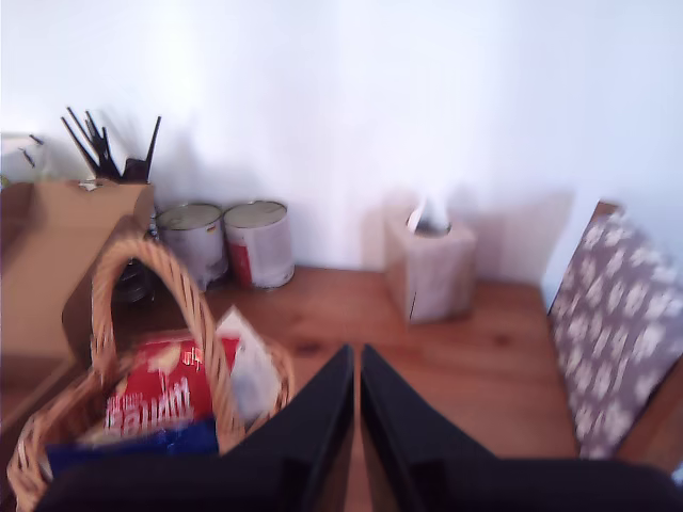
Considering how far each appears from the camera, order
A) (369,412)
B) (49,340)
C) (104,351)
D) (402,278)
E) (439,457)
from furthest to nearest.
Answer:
(402,278) → (49,340) → (104,351) → (369,412) → (439,457)

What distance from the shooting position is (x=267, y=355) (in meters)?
0.44

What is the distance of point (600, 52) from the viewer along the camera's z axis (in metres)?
0.58

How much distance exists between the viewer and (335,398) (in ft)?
0.32

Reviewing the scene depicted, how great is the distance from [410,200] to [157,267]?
1.529ft

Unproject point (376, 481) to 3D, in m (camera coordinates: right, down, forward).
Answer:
(0.006, 0.047, 0.103)

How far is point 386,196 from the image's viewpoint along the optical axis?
2.424ft

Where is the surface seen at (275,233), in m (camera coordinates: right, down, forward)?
(-0.110, -0.039, 0.729)

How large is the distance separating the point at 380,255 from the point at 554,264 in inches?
10.49

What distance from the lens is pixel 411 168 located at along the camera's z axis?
70.6 cm

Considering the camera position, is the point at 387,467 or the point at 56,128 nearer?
the point at 387,467

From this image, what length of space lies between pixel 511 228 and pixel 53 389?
2.017 ft

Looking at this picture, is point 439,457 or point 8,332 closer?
point 439,457

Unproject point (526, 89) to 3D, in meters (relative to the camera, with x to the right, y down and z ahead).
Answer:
(0.226, -0.216, 0.617)

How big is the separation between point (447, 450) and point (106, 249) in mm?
572

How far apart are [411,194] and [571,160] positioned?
0.724 feet

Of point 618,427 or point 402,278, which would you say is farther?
point 402,278

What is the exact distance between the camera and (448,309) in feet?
2.21

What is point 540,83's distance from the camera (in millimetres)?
610

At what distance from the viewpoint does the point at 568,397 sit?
536 mm

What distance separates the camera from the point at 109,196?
0.68 meters

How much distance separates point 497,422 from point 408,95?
1.396ft

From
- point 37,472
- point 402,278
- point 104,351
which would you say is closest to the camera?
point 37,472
